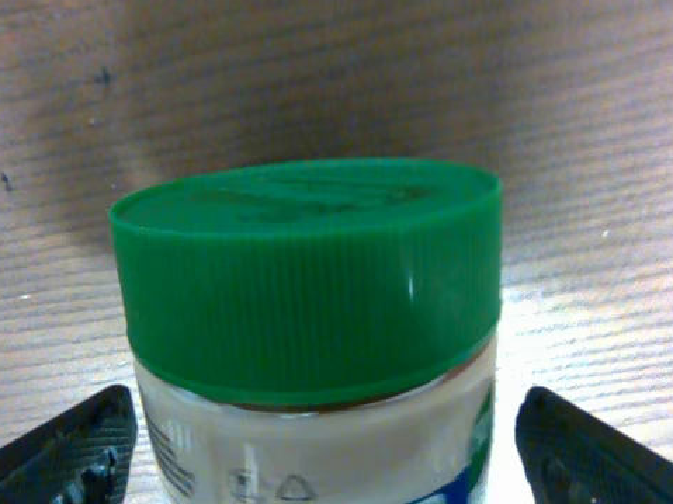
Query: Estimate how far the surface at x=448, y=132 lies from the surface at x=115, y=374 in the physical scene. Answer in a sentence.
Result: A string stretched from the surface at x=115, y=374 to the surface at x=448, y=132 would measure 11.3 centimetres.
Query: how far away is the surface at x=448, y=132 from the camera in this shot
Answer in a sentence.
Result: From the viewpoint of this photo, the surface at x=448, y=132 is 11.0 centimetres away.
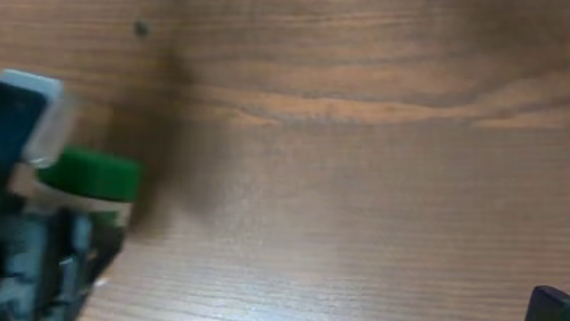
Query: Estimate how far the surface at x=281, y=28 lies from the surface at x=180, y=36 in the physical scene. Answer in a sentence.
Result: A string stretched from the surface at x=180, y=36 to the surface at x=281, y=28 would measure 8.5 centimetres.
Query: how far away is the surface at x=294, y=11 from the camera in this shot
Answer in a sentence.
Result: From the viewpoint of this photo, the surface at x=294, y=11 is 40.2 centimetres away.
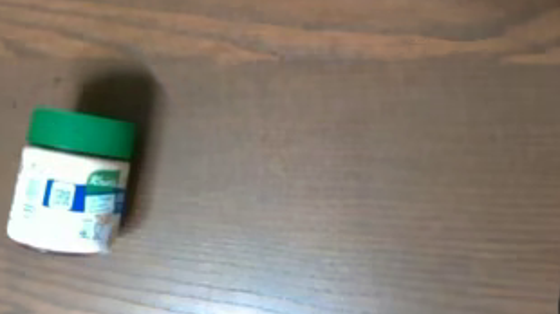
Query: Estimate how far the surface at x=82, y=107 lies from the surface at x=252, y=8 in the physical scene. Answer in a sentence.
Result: A string stretched from the surface at x=252, y=8 to the surface at x=82, y=107 would measure 14.0 centimetres.
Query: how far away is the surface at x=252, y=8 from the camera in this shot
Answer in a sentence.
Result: From the viewpoint of this photo, the surface at x=252, y=8 is 39.2 centimetres away.
